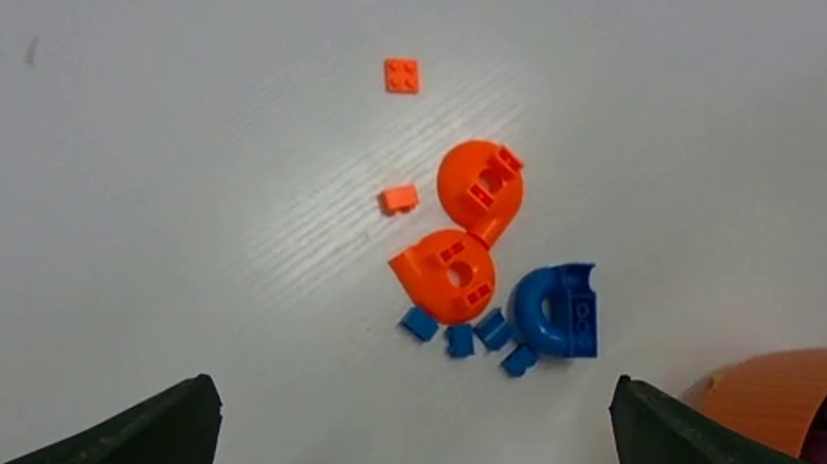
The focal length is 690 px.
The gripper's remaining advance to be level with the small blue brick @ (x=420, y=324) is thirteen centimetres.
